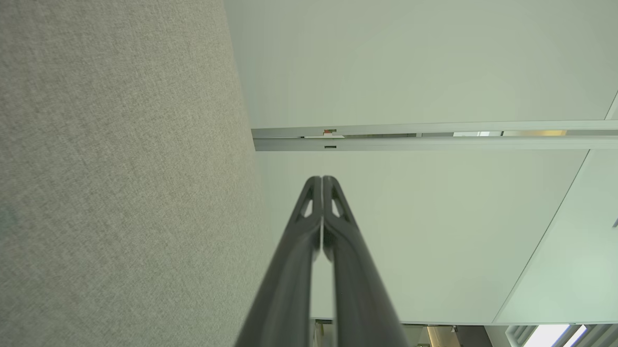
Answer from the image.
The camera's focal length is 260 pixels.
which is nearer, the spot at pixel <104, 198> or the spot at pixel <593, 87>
spot at pixel <104, 198>
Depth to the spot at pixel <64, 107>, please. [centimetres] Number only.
13.9
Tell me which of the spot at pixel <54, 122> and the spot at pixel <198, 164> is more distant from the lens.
spot at pixel <198, 164>
